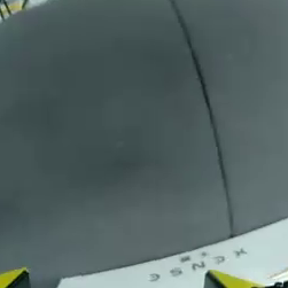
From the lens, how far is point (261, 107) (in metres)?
0.289

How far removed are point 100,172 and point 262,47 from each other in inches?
10.78

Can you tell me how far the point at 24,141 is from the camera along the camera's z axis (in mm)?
278

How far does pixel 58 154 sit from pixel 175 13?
23.5cm

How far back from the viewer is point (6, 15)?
2.867ft

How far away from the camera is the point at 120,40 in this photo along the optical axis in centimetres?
28.1

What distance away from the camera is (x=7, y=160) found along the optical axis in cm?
27.7

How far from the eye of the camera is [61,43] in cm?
27.8

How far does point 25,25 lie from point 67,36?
66 millimetres

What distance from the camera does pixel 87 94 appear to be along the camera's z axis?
0.280 metres

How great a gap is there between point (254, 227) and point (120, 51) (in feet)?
0.937

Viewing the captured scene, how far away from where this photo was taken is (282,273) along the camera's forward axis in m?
0.194

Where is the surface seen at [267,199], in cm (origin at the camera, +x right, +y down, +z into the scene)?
(16.9, 6.7, 29.2)

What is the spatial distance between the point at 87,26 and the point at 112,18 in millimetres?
32

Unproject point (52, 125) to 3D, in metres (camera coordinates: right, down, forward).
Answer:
(-0.110, -0.025, 0.279)

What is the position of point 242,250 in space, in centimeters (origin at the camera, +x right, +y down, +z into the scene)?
(12.1, 12.2, 25.3)

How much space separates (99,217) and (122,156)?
0.263 feet

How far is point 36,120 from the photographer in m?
0.278
